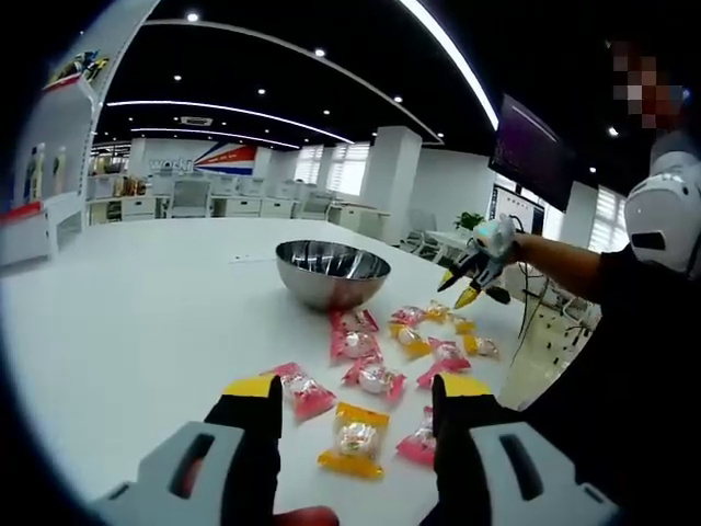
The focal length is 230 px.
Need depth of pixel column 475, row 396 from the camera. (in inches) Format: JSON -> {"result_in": 2.9}
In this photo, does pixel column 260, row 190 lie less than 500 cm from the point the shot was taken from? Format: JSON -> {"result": true}
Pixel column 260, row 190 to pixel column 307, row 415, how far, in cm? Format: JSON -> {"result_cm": 254.9}
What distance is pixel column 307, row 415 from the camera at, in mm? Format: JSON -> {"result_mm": 185}
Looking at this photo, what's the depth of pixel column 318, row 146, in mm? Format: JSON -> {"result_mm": 6100}
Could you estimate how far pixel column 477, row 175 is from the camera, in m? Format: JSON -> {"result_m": 4.209}
